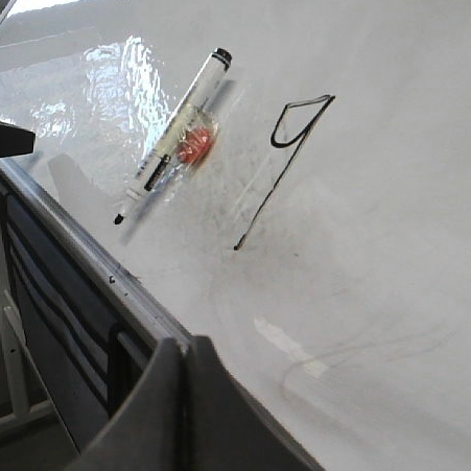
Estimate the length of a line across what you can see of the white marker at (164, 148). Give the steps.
Actual size ≈ 14.4 cm
Endpoints: (116, 224), (226, 51)
Apparent size = √((226 - 116)² + (224 - 51)²) = 205 px
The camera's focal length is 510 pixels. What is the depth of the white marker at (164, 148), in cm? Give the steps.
Depth = focal length · actual size / apparent size = 510 · 14.4 / 205 = 35.8 cm
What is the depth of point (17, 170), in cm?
56.0
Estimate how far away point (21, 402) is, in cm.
127.5
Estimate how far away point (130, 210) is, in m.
0.372
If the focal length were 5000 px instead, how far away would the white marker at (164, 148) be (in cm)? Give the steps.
Depth = focal length · actual size / apparent size = 5000 · 14.4 / 205 = 351.2 cm
